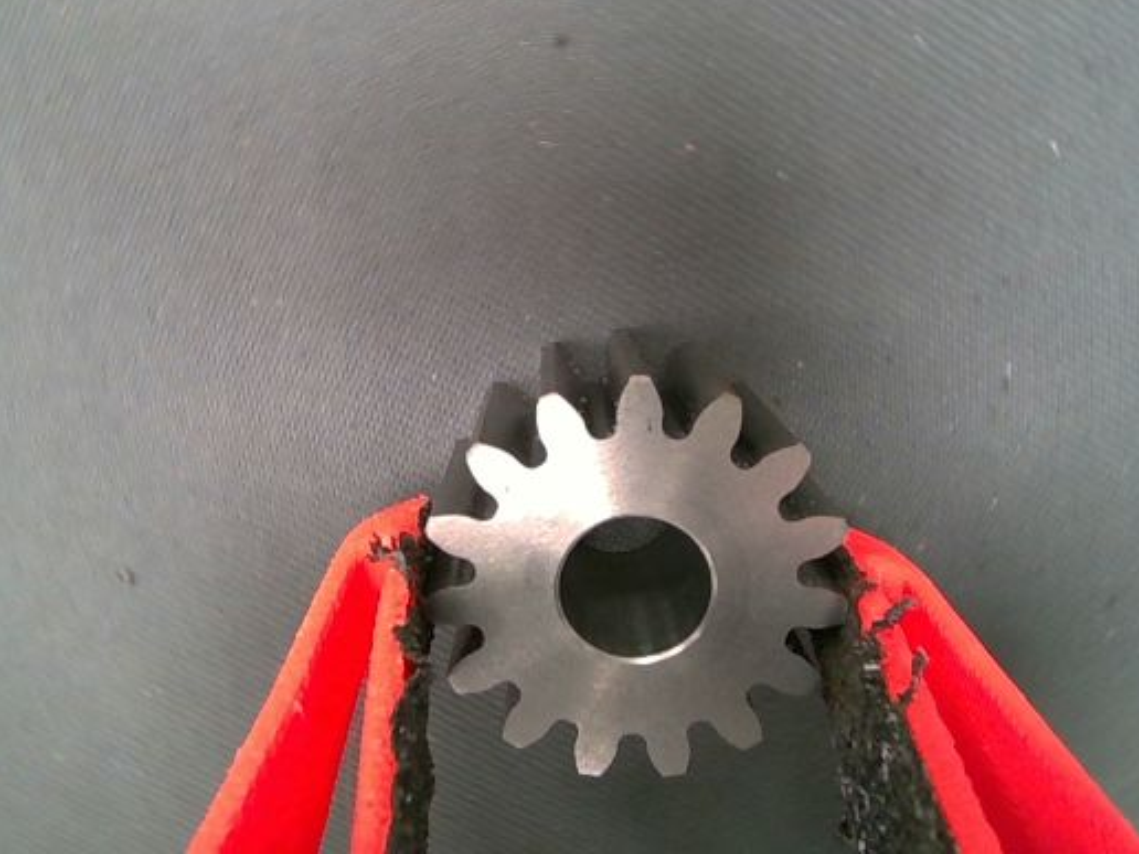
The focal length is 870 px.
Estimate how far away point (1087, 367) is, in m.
0.107
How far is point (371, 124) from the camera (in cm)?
10.1
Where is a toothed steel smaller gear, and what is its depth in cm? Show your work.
Pixel: (634, 599)
Edges: (635, 371), (635, 733)
Size in pixels = 733 − 371 = 362 px
Actual size ≈ 3.5 cm
Distance = focal length × actual size ÷ size in pixels = 870 × 3.5 ÷ 362 = 8.4 cm
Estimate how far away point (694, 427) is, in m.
0.078
